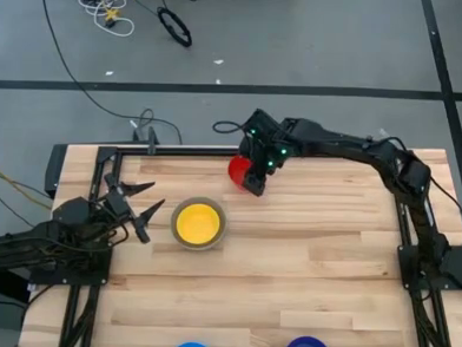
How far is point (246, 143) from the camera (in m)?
0.941
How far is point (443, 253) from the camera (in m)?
0.914
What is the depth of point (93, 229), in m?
0.837
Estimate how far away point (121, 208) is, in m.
0.806
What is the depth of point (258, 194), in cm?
93.3
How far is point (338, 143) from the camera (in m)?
0.780
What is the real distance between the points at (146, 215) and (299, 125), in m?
0.405
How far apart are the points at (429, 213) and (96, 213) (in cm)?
74.5
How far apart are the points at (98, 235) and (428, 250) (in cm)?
77.1
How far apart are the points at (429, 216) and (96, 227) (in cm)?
74.2
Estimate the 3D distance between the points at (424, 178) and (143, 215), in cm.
61.1
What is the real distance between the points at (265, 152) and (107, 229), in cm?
41.2
